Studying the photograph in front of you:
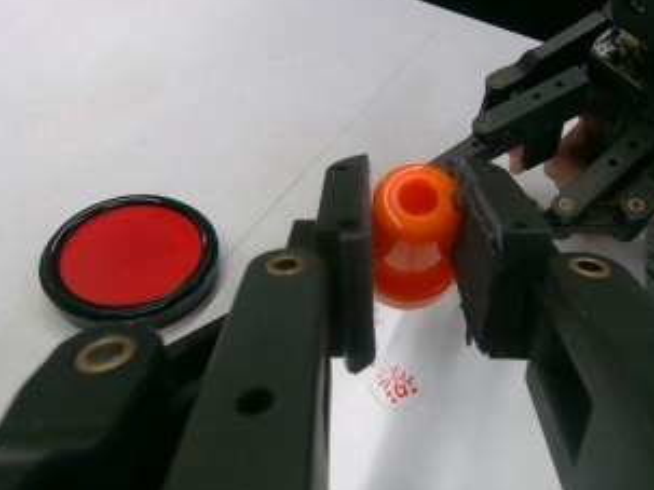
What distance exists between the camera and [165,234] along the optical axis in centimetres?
21.7

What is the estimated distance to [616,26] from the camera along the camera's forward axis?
0.560 feet

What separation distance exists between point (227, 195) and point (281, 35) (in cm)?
18.8

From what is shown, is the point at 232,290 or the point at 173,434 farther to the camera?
the point at 232,290

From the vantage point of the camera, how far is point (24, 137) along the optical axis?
0.267 meters

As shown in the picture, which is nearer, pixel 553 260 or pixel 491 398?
pixel 553 260

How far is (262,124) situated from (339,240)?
0.770 feet

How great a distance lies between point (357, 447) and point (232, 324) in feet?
0.428

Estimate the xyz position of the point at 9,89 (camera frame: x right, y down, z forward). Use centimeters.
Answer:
(-18.3, -9.1, 29.3)

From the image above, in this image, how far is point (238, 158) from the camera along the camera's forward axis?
0.274m

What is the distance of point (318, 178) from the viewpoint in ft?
0.885

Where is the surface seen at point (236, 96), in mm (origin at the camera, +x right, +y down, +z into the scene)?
(-58, -98, 315)

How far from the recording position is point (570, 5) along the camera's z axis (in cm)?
47.4

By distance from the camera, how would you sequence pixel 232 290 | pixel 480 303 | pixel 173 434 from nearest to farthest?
pixel 173 434, pixel 480 303, pixel 232 290

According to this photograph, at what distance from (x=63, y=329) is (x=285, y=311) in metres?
0.165

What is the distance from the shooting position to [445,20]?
0.437 m

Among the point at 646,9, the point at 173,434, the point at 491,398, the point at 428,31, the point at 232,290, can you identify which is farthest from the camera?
the point at 428,31

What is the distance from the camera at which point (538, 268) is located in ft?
0.250

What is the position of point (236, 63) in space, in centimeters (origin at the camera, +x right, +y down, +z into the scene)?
(-6.4, -12.9, 34.2)

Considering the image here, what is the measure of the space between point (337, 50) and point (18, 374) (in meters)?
0.301

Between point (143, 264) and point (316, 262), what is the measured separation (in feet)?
0.491

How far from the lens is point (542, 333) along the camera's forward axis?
7.4 cm

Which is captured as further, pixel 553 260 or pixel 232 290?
pixel 232 290
